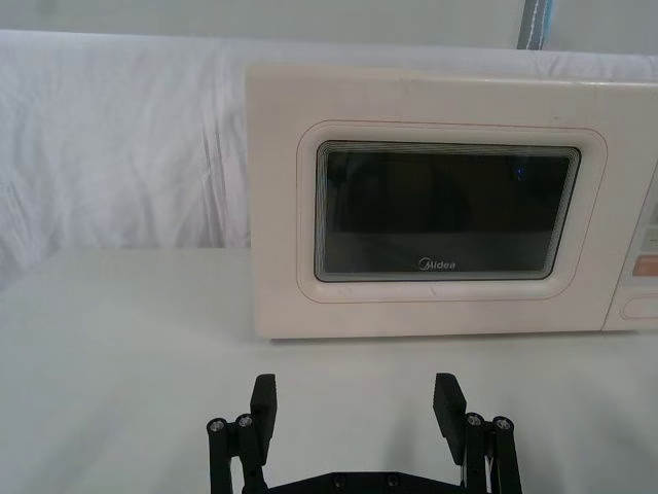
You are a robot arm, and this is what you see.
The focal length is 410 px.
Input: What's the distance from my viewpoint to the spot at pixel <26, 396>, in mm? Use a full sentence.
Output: Measured from the camera, the spot at pixel <26, 396> is 333 millimetres away.
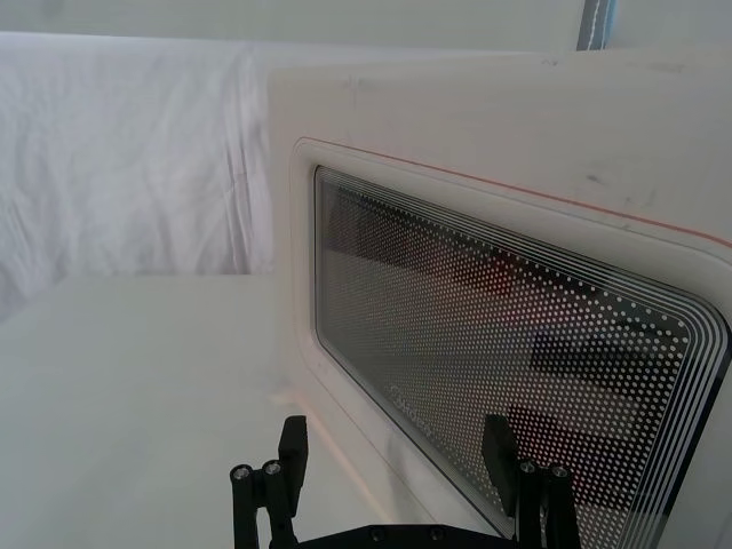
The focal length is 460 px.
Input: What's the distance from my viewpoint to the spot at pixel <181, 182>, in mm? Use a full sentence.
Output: Measured from the camera, the spot at pixel <181, 182> is 641 millimetres away.
